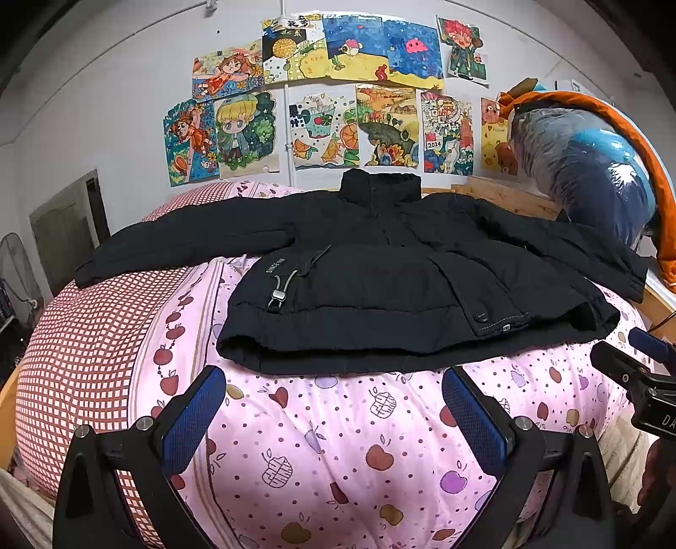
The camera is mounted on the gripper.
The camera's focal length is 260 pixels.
The spot at pixel (309, 259) or the spot at pixel (365, 481), which one's closer? -> the spot at pixel (365, 481)
Looking at this photo, what's the depth of the spot at pixel (482, 227) in cm? -> about 51.2 cm
Estimate the camera's range to the spot at pixel (395, 110). Use cm. -> about 83.9 cm
Which of the spot at pixel (202, 294) and the spot at pixel (407, 412) is at the greater distance from the camera? -> the spot at pixel (202, 294)
What's the straight distance from the spot at pixel (202, 294) over to the spot at pixel (482, 227) in cm? -> about 56.2 cm
